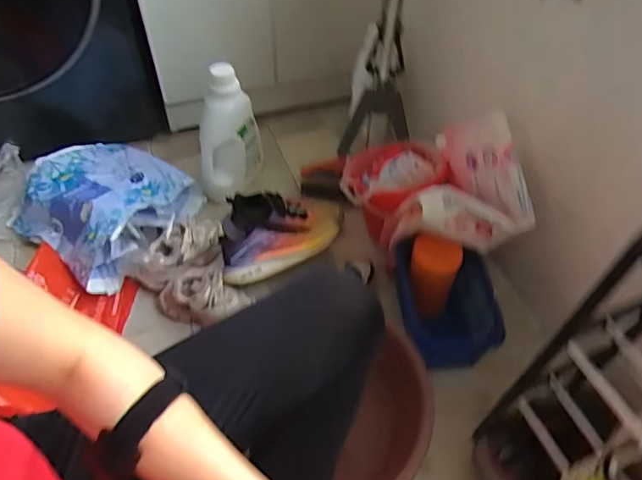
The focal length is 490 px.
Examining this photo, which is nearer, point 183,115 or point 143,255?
point 143,255

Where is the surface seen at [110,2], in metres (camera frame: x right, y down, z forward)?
(-0.413, -0.466, 0.968)

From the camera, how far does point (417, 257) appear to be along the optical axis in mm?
808

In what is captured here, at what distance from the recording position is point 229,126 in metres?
1.029

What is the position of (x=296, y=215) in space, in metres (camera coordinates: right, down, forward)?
(-0.049, -0.051, 1.009)

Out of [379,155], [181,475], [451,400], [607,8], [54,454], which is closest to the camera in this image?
[181,475]

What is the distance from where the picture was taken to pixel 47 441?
1.517ft

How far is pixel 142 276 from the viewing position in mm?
939

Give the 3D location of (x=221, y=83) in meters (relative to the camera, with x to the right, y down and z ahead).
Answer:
(-0.194, -0.306, 0.958)

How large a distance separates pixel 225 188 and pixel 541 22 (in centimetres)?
70.2

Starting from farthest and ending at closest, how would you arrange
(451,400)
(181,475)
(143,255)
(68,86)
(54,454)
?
(68,86) → (143,255) → (451,400) → (54,454) → (181,475)

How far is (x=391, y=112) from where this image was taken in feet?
3.318

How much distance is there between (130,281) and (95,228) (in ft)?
0.378

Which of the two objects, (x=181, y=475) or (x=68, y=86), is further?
(x=68, y=86)

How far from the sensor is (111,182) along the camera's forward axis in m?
1.028

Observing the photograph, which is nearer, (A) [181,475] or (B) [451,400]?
(A) [181,475]

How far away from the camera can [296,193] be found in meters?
1.139

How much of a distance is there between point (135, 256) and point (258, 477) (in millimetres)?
661

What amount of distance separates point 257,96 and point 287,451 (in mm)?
1051

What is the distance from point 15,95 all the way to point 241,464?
1.117m

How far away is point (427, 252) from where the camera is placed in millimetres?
801

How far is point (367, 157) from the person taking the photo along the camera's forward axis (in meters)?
1.063

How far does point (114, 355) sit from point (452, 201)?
1.794ft
